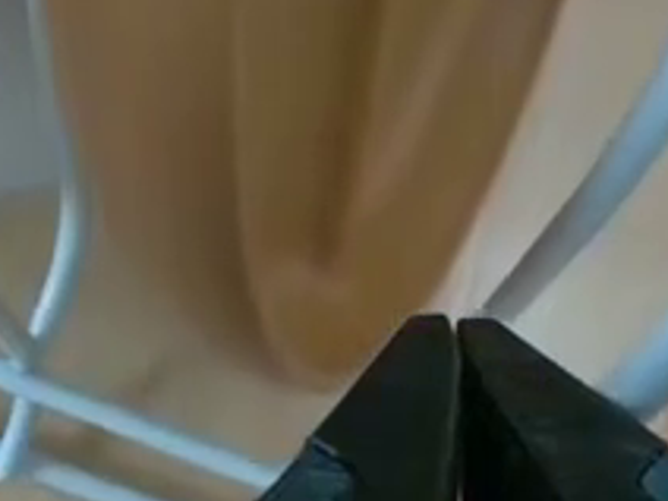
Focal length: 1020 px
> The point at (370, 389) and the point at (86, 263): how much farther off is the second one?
12.6 cm
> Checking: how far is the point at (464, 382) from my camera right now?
9.0 cm
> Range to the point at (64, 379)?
21.2 cm
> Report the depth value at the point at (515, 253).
22.4 cm
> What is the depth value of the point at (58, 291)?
20.7 cm
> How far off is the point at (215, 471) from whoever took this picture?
21.2 cm
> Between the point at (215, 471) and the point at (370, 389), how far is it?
13.3 cm
